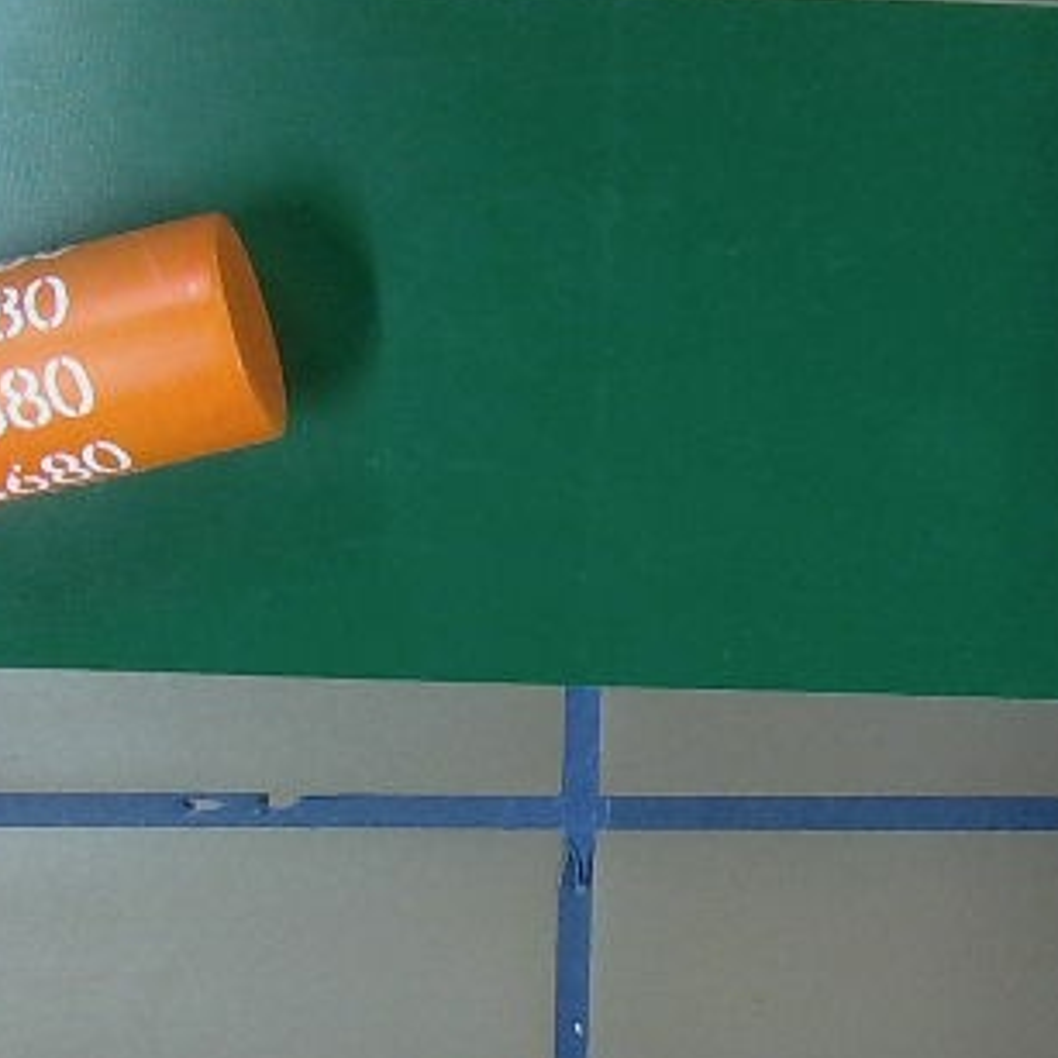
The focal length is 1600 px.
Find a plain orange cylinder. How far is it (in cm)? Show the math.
Position in the image: (80, 363)
Endpoints: (24, 260), (80, 484)
Size in pixels = sqrt((80 - 24)^2 + (484 - 260)^2) = 231 px
True size: about 4.5 cm
Distance from the camera = focal length * true size / size in pixels = 1600 * 4.5 / 231 = 31.2 cm
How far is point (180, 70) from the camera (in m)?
0.33
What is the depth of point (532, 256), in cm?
34.0
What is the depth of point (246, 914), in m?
0.46
